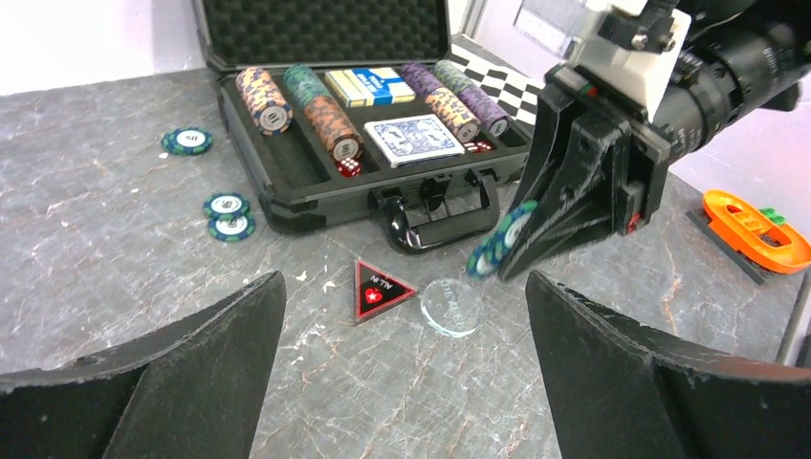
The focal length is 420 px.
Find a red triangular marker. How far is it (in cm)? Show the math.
Location: (381, 291)
Edge pixels: (355, 291), (416, 291)
Size in the image = 416 - 355 = 61 px
True size ≈ 5.5 cm
Distance = focal length * true size / size in the image = 420 * 5.5 / 61 = 37.9 cm
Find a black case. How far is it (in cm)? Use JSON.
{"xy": [322, 33], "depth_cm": 51.1}
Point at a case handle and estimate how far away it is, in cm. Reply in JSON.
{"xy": [415, 239], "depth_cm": 39.7}
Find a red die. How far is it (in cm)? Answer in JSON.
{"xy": [347, 166], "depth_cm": 40.2}
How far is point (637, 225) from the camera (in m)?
0.25
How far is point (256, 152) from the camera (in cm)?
37.8
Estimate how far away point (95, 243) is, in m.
0.33
